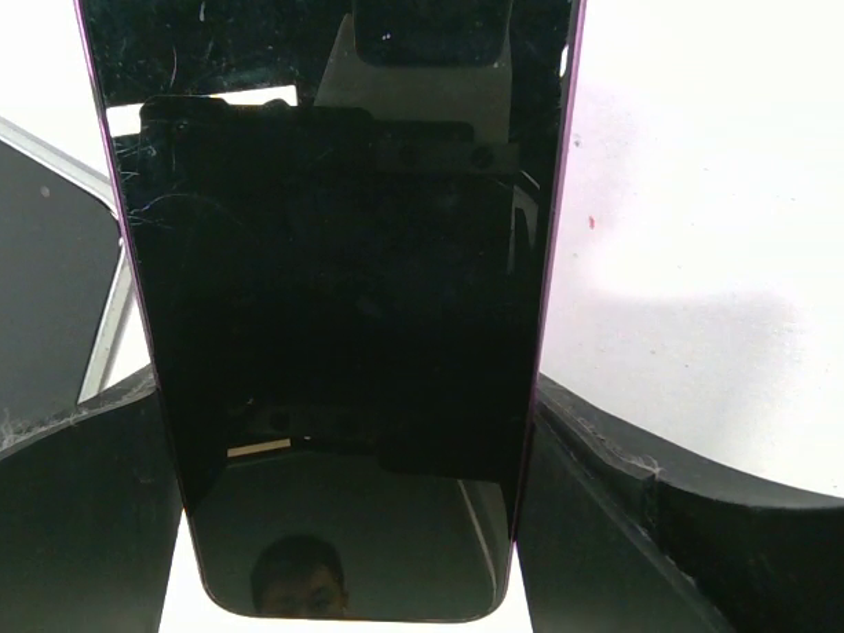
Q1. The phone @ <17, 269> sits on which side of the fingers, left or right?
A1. Left.

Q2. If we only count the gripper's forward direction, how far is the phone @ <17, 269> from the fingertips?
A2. 4 centimetres.

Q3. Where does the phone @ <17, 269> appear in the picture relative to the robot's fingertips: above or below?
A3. Above.

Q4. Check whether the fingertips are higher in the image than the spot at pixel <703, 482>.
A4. Yes.

